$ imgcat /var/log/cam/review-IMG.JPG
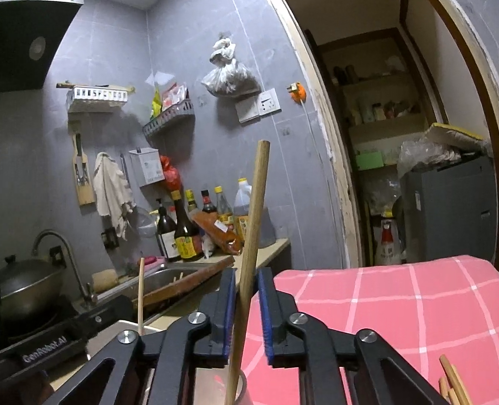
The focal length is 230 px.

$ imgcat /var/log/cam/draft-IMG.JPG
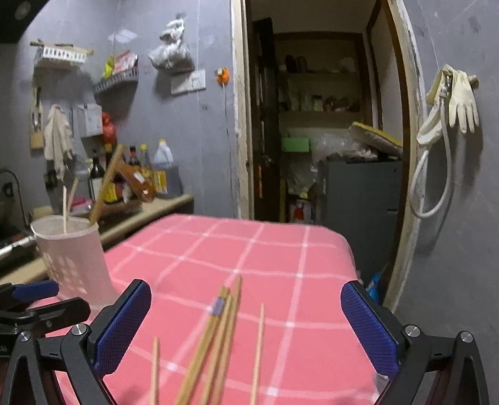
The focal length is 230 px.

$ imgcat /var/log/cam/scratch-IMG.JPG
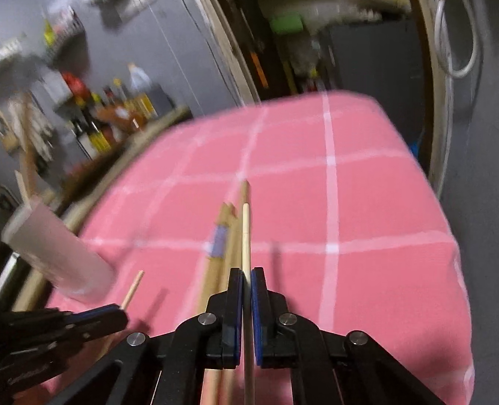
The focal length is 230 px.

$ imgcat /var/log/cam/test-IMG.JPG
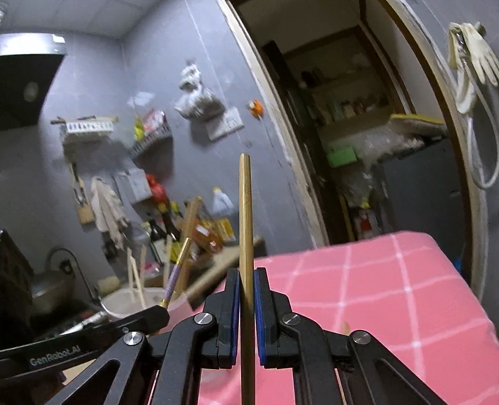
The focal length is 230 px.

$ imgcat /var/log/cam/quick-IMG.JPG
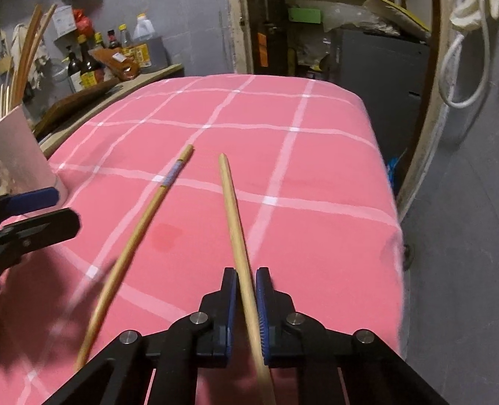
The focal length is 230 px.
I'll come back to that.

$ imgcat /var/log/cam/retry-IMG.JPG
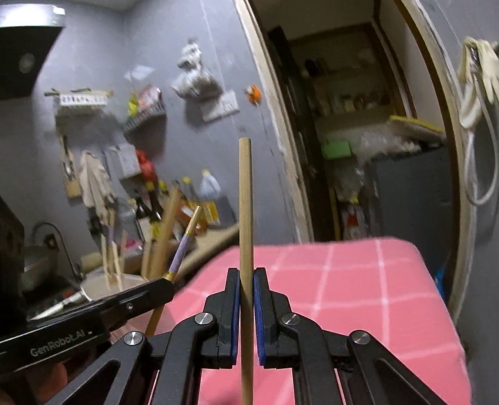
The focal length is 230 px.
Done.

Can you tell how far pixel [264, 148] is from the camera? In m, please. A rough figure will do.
0.87m
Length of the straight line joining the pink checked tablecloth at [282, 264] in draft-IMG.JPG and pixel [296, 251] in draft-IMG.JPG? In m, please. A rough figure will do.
0.05m
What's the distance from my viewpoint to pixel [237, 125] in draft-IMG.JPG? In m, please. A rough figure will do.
0.88m
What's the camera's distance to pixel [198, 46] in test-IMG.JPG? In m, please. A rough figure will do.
0.92m
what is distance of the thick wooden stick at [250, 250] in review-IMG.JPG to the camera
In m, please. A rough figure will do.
0.12m
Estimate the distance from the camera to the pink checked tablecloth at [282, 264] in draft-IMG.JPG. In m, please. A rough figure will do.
0.38m
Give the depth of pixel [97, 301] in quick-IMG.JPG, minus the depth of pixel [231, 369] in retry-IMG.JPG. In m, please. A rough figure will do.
-0.11m
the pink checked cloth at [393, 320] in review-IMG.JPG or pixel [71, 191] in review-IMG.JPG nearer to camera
The pink checked cloth at [393, 320] in review-IMG.JPG
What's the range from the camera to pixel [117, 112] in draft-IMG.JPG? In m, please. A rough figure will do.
1.01m
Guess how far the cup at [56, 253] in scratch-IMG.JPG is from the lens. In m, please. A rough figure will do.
0.17m
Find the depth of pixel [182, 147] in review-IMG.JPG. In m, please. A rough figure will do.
1.02m
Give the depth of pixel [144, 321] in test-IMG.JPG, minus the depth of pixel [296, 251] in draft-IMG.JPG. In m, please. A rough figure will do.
-0.29m
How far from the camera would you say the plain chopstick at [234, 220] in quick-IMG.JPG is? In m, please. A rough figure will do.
0.15m
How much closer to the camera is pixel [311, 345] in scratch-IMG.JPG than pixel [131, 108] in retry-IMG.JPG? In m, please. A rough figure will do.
0.93m
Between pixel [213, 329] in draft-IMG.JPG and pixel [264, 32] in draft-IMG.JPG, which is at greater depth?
Pixel [264, 32] in draft-IMG.JPG
